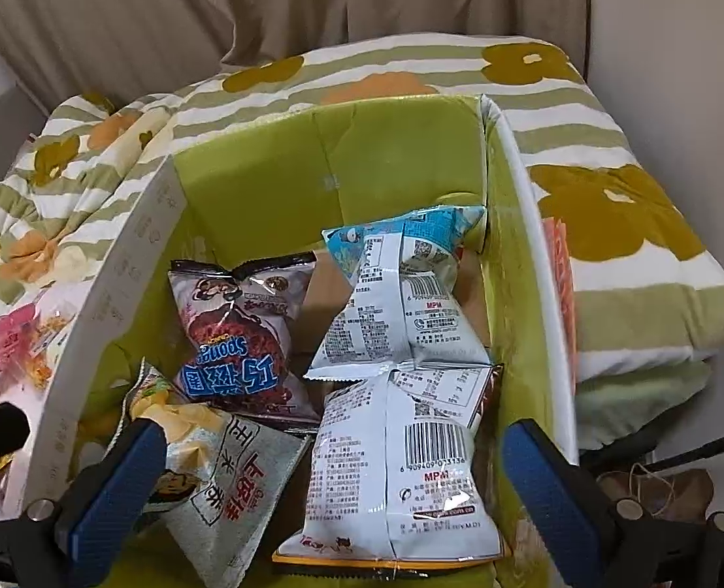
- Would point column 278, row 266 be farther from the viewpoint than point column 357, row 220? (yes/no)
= No
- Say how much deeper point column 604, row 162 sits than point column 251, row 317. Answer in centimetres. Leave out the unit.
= 32.5
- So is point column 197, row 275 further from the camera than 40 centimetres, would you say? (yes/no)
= No
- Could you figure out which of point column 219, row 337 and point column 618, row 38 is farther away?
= point column 618, row 38
